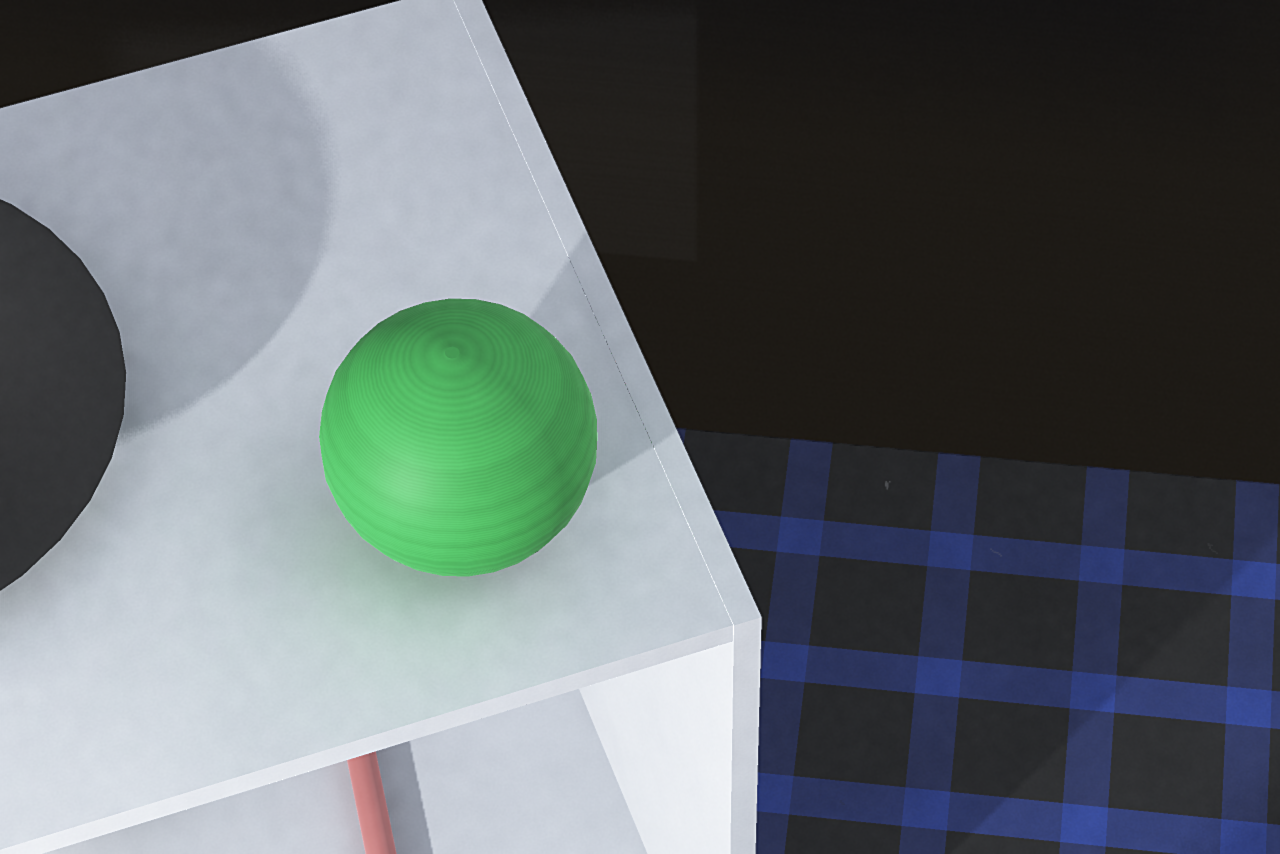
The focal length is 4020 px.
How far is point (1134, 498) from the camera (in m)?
1.27
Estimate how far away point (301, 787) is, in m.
1.20
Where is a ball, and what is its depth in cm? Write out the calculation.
Pixel: (458, 437)
Edges: (360, 535), (556, 339)
Span in pixels = sqrt((556 - 360)^2 + (535 - 339)^2) = 277 px
True span: about 6.6 cm
Distance = focal length * true span / span in pixels = 4020 * 6.6 / 277 = 95.8 cm
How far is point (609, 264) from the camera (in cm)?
139.1
